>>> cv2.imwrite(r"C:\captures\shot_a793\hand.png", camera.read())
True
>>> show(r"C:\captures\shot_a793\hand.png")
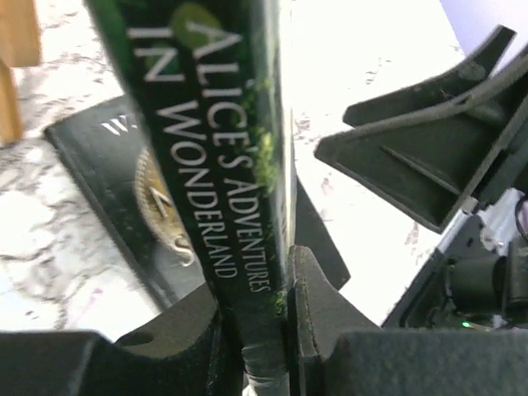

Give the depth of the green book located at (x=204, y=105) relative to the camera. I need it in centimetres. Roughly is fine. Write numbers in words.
five centimetres
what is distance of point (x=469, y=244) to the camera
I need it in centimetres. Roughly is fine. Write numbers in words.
fifty-one centimetres
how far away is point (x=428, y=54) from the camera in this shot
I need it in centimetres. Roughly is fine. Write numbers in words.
fifty-three centimetres
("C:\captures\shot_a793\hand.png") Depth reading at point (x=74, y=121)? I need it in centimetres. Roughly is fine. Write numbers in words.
twenty-eight centimetres
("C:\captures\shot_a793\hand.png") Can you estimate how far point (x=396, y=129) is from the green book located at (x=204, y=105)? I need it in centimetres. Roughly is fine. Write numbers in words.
nineteen centimetres
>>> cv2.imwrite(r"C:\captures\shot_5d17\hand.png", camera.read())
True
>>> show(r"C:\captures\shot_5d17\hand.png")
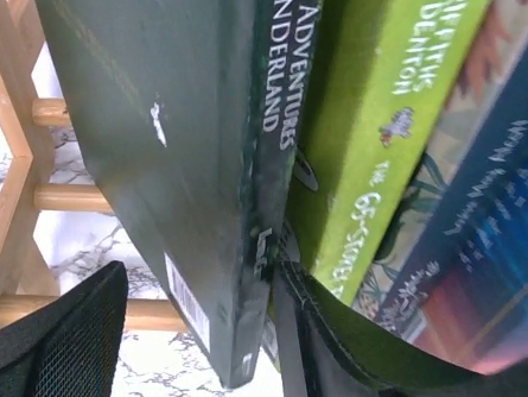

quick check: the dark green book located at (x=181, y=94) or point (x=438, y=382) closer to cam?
point (x=438, y=382)
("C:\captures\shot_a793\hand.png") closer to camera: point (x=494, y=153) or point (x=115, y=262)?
point (x=494, y=153)
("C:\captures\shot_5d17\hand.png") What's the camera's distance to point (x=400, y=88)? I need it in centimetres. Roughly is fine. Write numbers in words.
ten centimetres
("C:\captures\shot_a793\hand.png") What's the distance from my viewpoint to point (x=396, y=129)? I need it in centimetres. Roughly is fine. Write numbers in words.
twenty-two centimetres
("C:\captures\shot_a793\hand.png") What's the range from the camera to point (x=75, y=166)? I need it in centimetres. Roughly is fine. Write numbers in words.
twenty-seven centimetres
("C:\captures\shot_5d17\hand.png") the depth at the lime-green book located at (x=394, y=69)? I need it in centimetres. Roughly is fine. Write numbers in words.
ten centimetres
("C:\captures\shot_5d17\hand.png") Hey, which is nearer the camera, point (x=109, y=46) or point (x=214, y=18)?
point (x=214, y=18)
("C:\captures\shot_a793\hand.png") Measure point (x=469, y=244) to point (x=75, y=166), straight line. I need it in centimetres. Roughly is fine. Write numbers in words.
forty-four centimetres
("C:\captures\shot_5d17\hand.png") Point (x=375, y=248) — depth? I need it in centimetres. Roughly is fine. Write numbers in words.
fifteen centimetres
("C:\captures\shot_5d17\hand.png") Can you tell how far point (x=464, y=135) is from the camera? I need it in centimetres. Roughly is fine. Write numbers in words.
eleven centimetres
